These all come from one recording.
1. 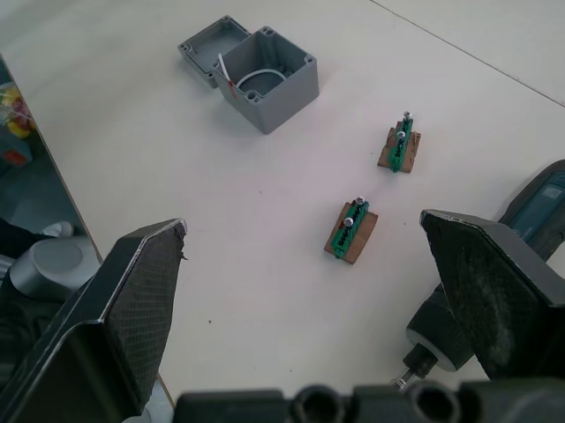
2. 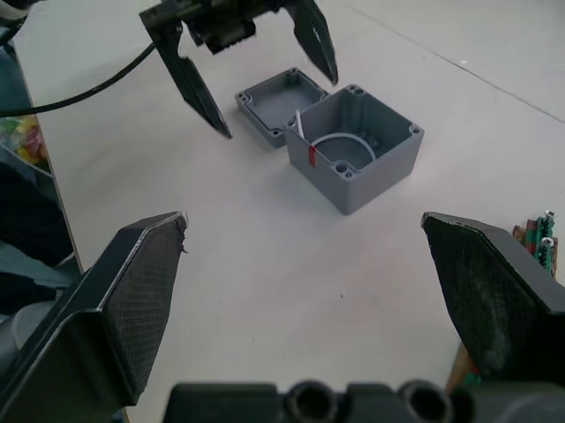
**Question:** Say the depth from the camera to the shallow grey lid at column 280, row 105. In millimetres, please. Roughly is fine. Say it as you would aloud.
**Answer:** Three hundred forty-five millimetres

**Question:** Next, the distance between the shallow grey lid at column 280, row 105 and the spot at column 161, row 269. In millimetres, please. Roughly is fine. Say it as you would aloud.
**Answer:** Two hundred eighty-eight millimetres

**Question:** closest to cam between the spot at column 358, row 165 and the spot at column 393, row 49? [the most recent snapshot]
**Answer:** The spot at column 358, row 165

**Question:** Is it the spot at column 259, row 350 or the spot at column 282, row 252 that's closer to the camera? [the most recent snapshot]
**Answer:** The spot at column 259, row 350

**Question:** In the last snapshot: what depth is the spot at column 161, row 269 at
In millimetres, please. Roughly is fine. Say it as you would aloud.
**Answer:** Eighty-four millimetres

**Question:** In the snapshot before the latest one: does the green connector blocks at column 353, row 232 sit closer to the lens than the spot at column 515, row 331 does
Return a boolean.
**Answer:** False

